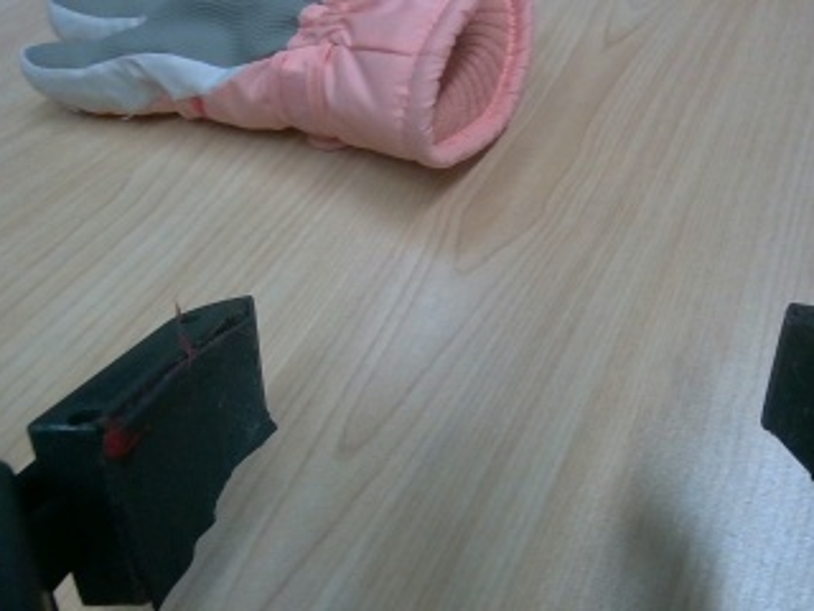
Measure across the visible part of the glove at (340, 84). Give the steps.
Physical size ≈ 19.0 cm
Edges: (29, 84), (522, 84)
Size in pixels = 522 - 29 = 493 px
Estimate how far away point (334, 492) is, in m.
0.126
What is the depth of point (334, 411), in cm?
13.8
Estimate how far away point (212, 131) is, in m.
0.211
